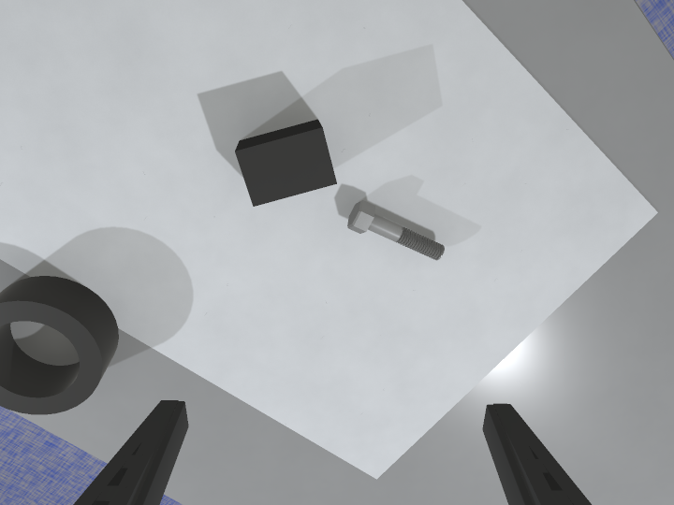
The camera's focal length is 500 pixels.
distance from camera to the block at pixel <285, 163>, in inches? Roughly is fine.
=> 15 inches.
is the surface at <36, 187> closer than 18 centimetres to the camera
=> No.
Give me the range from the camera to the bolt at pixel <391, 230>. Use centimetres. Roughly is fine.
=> 44 centimetres.
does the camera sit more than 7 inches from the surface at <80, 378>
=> Yes.
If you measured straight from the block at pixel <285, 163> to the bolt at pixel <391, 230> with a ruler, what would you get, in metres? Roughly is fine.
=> 0.12 metres.
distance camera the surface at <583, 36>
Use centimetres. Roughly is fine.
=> 42 centimetres.
